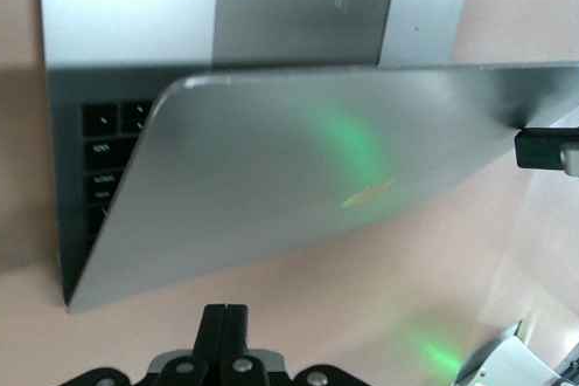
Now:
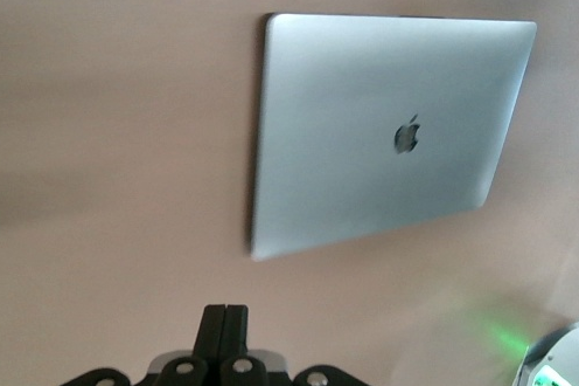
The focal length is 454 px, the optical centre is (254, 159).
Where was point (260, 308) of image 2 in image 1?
hidden
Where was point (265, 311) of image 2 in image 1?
hidden
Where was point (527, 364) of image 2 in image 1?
[458, 382]
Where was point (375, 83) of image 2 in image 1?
[255, 32]
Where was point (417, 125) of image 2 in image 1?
hidden
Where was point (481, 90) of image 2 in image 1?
[407, 55]
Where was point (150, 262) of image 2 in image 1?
out of view
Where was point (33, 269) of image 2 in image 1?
out of view
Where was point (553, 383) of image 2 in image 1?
out of view
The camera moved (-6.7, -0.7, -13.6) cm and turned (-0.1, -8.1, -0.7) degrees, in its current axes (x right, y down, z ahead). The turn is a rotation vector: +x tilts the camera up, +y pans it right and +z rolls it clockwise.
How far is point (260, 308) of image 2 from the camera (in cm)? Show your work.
In image 1: hidden, so can't triangulate
Depth ≈ 44.0 cm
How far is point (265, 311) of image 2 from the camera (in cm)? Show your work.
In image 1: hidden, so can't triangulate
Depth ≈ 44.6 cm
